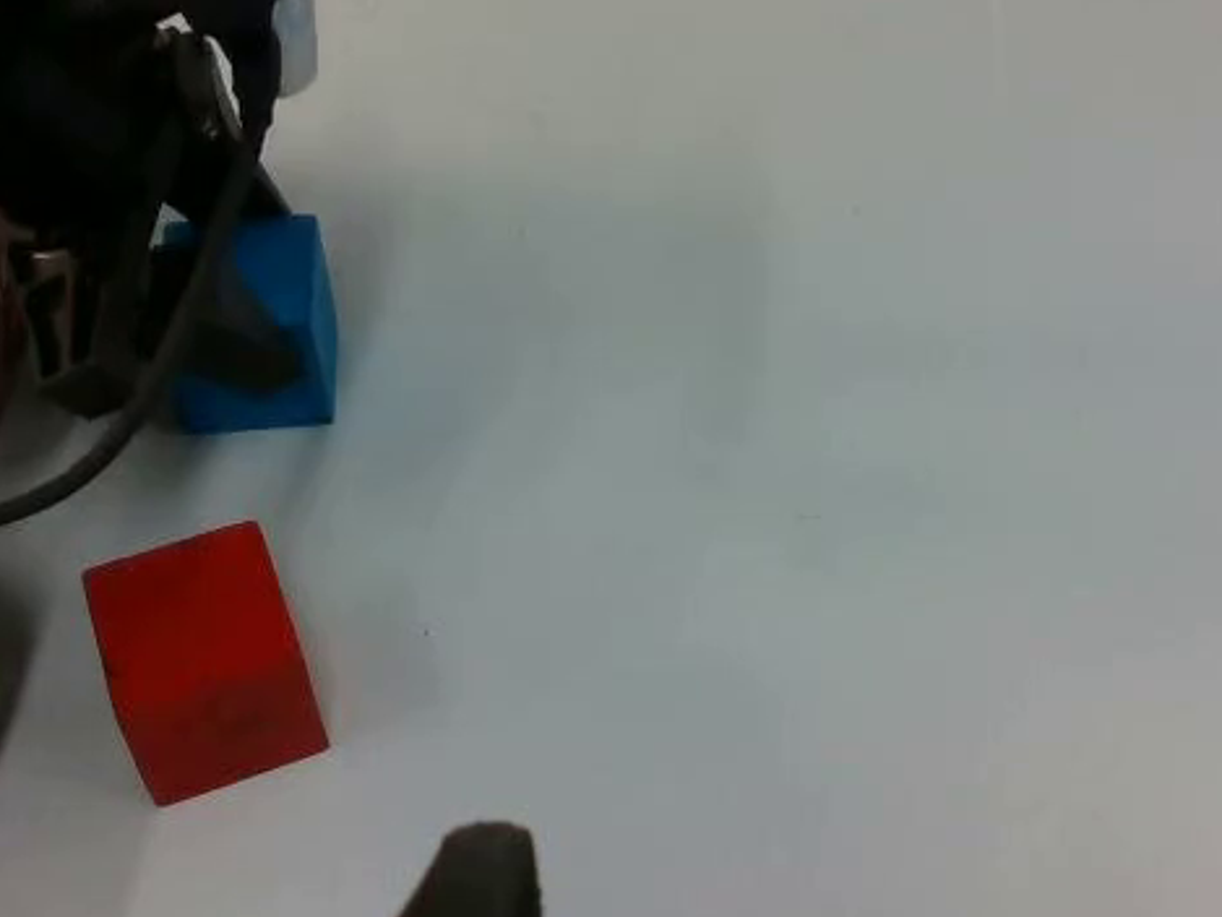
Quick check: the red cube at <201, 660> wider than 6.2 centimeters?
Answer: no
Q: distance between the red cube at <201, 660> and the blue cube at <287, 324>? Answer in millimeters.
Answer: 124 millimeters
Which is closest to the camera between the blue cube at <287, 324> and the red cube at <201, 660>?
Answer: the red cube
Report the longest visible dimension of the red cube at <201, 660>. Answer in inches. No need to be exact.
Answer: 3 inches
